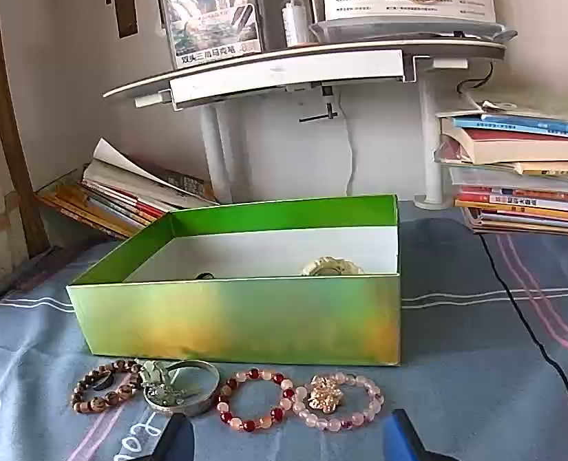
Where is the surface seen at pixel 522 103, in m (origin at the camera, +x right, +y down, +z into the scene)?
(0.288, -0.171, 0.451)

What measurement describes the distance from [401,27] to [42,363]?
20.33 inches

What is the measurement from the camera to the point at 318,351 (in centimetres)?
29.6

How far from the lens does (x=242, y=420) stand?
25.2 cm

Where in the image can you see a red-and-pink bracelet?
(257, 424)

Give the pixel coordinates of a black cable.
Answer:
(559, 369)

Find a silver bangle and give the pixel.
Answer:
(184, 393)

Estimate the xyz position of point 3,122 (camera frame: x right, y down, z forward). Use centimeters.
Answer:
(-44.6, -19.8, 56.2)

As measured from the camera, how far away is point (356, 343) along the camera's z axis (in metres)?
0.29

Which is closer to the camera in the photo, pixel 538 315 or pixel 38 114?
pixel 538 315

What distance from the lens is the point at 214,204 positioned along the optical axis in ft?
2.15

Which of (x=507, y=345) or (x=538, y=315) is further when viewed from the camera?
(x=538, y=315)

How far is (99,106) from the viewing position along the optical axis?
76.1 cm

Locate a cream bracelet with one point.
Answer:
(332, 267)

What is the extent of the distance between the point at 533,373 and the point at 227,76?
15.52 inches

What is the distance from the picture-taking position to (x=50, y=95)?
2.293ft

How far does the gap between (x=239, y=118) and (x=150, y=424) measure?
577mm

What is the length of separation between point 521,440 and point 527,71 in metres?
0.63

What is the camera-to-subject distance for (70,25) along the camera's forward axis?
2.324ft

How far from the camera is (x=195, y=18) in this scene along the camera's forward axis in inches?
21.25

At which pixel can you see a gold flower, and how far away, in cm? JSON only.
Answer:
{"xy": [329, 394], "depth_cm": 25.7}

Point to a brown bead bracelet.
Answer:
[85,406]

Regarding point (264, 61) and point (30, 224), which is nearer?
point (264, 61)
